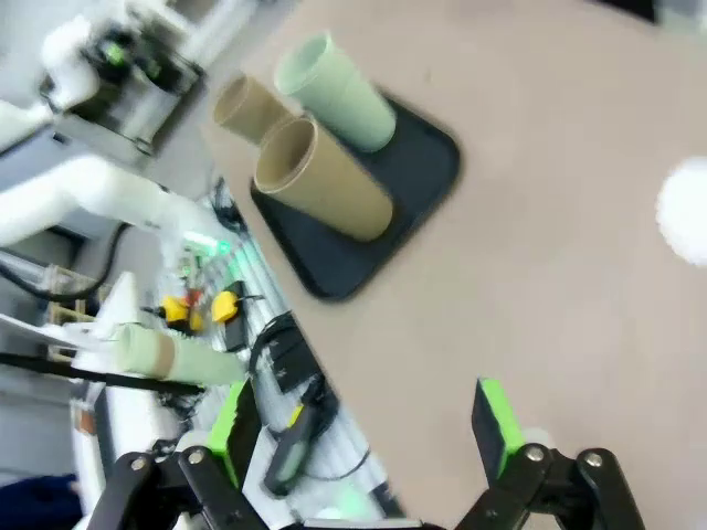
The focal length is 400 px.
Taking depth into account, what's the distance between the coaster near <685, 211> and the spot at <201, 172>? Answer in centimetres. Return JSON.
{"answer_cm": 305.5}
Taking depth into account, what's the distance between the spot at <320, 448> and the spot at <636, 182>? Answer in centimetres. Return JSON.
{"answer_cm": 58.4}
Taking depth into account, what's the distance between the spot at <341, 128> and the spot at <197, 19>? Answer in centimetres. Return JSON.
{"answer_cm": 394.6}
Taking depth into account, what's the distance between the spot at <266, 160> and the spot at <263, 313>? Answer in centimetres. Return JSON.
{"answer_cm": 43.7}
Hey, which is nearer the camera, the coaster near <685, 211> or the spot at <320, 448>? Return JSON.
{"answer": "coaster near <685, 211>"}
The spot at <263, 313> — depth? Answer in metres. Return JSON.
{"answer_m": 0.787}
